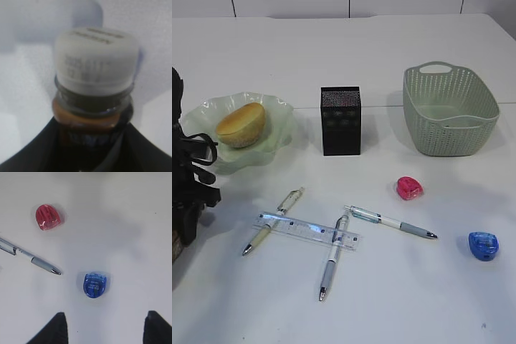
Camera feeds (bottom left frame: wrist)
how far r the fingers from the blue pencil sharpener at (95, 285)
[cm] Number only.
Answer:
24.9
